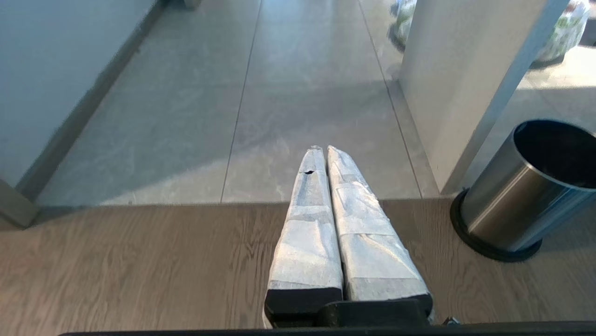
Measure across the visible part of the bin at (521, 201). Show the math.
Real size ≈ 36.3 cm
Opposite edges: (479, 252), (582, 129)
Size in pixels = √((582 − 479)² + (252 − 129)²) = 160 px
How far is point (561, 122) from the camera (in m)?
0.665
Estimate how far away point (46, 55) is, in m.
1.030
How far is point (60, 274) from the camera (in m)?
0.803
